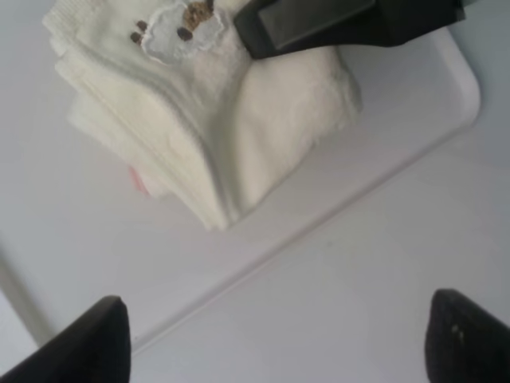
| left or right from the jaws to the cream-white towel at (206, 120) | left |
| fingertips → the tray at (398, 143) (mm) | 282 |
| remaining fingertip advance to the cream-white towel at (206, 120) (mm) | 164 |
